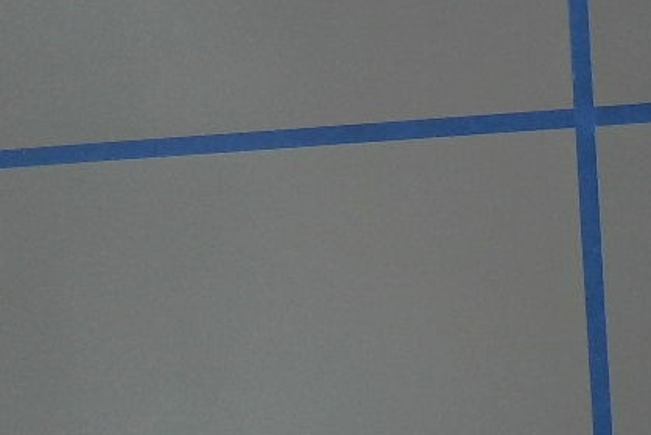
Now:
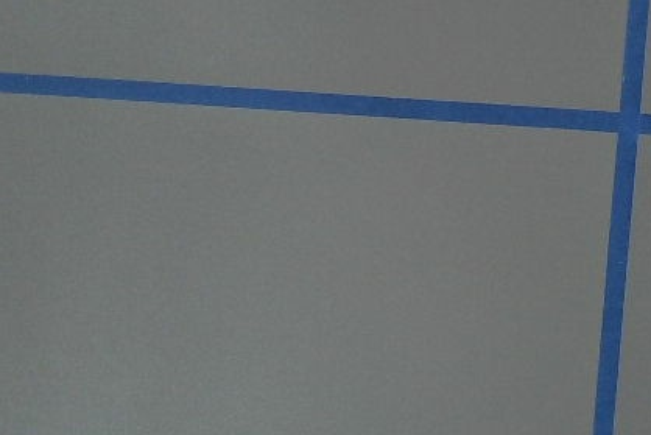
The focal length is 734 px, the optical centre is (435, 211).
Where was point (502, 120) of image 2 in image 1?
[464, 131]
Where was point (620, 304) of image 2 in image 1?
[601, 290]
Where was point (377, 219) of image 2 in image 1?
[361, 239]
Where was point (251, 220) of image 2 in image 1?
[244, 256]
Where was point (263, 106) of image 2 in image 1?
[241, 148]
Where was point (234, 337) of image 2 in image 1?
[243, 367]
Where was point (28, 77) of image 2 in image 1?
[24, 151]
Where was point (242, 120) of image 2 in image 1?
[223, 164]
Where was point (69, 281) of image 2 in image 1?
[85, 334]
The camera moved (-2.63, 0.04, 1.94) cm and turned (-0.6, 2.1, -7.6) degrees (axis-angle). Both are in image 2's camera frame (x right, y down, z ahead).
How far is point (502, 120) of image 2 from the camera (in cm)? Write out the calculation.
In image 1: (464, 131)
Lens distortion: small
Without the rotation = (464, 131) rotated by (0.6, -2.1, 7.6) degrees = (448, 126)
Disparity in x = 448 - 502 = -54 px
Pixels from centre = 448 - 435 = 13 px
Depth = (focal length · move right - pixels from centre · move ahead) / disparity = (734 · (-2.63) - 13 · 1.94) / (-54) = (-1930.42 - 25.22) / (-54) = -1955.64 / (-54) = 36.2 cm
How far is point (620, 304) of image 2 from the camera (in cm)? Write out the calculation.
In image 1: (601, 290)
Lens distortion: small
Without the rotation = (601, 290) rotated by (0.6, -2.1, 7.6) degrees = (562, 301)
Disparity in x = 562 - 620 = -58 px
Pixels from centre = 562 - 435 = 127 px
Depth = (focal length · move right - pixels from centre · move ahead) / disparity = (734 · (-2.63) - 127 · 1.94) / (-58) = (-1930.42 - 246.38) / (-58) = -2176.8 / (-58) = 37.5 cm
